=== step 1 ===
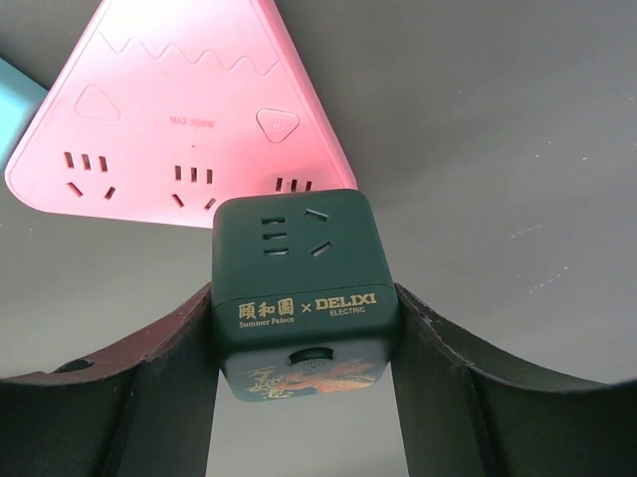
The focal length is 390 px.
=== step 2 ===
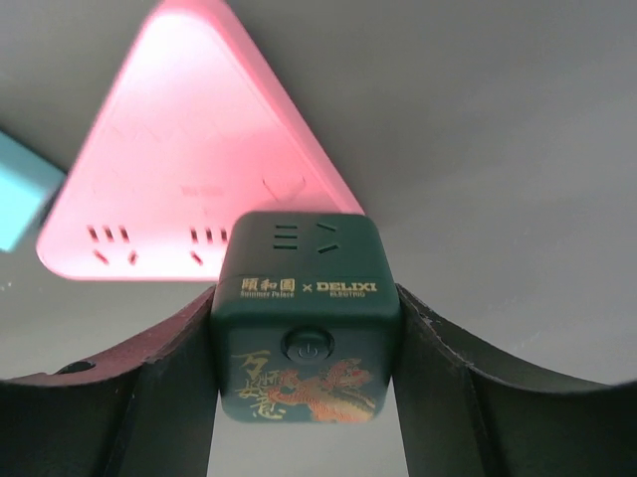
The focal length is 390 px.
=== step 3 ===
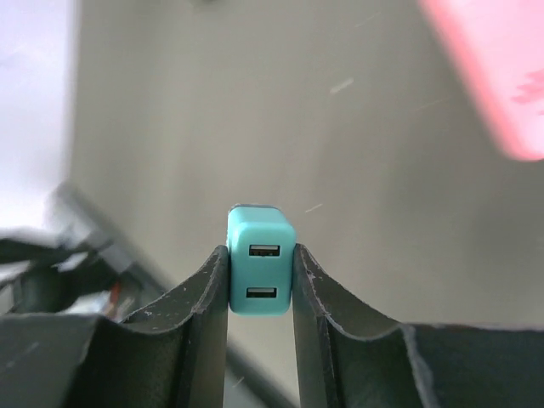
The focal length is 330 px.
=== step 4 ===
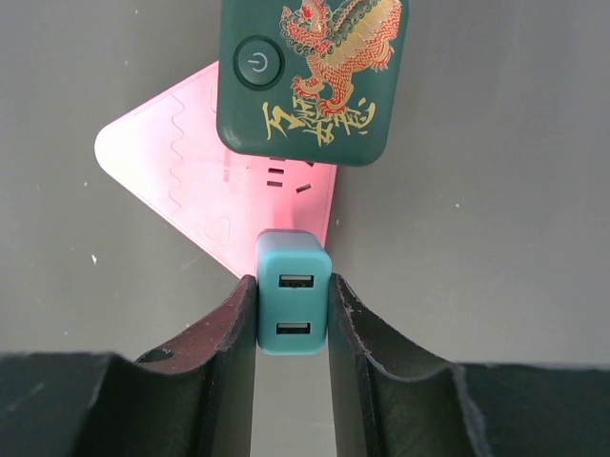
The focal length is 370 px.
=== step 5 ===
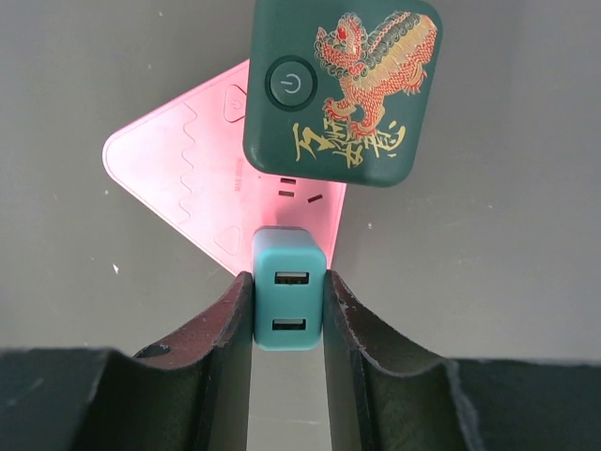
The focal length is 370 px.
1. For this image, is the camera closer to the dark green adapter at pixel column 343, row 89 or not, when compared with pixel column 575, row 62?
yes
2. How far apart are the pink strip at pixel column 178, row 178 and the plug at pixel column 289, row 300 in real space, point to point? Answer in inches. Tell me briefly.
Best guess: 3.6 inches.
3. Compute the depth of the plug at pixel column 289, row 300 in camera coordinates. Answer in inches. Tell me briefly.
5.1 inches from the camera.
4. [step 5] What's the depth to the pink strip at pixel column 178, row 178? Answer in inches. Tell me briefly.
Maybe 7.2 inches.
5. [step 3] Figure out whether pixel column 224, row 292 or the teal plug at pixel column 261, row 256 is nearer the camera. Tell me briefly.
Pixel column 224, row 292, I think.
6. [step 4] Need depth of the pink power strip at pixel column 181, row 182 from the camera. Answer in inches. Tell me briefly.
Roughly 7.2 inches from the viewpoint.
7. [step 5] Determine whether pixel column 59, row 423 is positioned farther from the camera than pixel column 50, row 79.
no
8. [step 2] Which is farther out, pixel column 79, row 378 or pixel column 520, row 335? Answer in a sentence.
The more distant is pixel column 520, row 335.
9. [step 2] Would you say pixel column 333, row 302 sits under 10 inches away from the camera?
yes
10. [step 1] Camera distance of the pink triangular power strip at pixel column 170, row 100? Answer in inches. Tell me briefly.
5.6 inches or so.
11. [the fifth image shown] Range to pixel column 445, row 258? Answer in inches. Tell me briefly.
Somewhere near 8.4 inches.
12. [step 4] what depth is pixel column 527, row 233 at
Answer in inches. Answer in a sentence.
The depth is 7.9 inches.
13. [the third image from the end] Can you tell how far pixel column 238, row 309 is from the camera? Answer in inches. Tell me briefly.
5.2 inches from the camera.
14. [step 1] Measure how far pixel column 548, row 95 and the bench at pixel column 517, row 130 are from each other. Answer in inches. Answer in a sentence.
The distance is about 0.8 inches.
